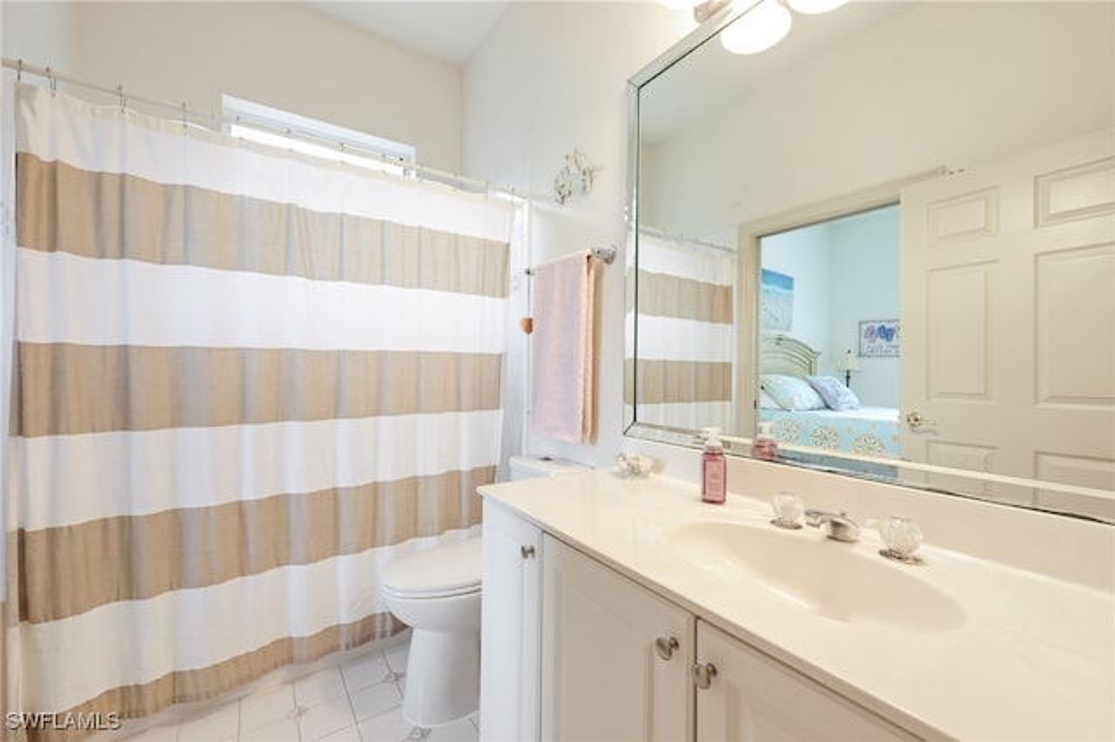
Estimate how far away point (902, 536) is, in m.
0.75
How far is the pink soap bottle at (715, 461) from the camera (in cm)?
107.7
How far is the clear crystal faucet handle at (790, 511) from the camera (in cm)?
89.4
